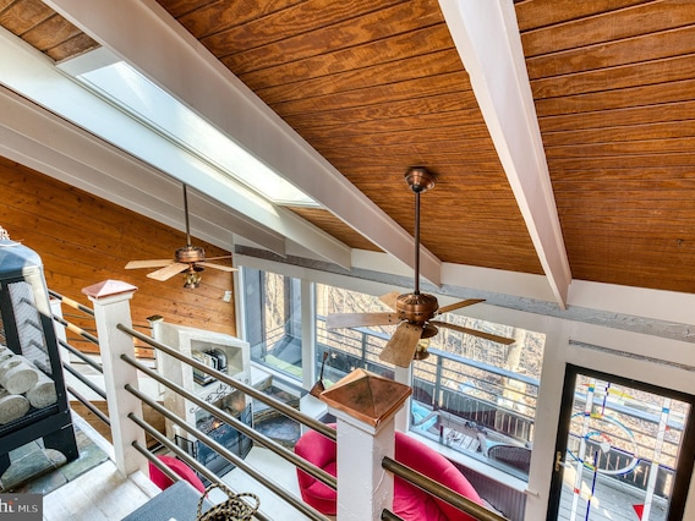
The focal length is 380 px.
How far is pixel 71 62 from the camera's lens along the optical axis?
2.19 m

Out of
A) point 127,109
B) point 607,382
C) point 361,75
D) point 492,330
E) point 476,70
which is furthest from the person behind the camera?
point 492,330

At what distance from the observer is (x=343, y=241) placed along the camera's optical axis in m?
4.56

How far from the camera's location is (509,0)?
1092 mm

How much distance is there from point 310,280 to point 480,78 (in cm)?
444

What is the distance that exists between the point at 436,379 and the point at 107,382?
148 inches

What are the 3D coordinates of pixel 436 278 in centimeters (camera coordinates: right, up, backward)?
(92, -18, -389)

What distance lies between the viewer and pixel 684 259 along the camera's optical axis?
2.34 m

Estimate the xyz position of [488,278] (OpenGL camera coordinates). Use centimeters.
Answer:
(136, -17, -362)

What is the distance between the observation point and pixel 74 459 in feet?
6.00

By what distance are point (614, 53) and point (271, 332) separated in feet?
19.9

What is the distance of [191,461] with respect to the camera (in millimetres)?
1489

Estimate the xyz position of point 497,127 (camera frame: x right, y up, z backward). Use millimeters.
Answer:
(531, 470, -1333)

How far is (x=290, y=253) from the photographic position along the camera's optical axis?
549 centimetres

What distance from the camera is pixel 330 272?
506 cm

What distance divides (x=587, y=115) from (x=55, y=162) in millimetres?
4476

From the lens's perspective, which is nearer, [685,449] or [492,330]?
[685,449]

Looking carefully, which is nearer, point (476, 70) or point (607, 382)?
point (476, 70)

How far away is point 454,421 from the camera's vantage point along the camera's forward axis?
4.60 meters

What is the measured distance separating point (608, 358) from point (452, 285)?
1.45 meters

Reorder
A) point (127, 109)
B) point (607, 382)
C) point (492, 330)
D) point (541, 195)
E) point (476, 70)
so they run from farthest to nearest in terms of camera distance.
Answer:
point (492, 330) → point (607, 382) → point (127, 109) → point (541, 195) → point (476, 70)

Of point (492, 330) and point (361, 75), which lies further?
point (492, 330)

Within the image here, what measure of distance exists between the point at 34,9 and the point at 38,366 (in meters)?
1.67
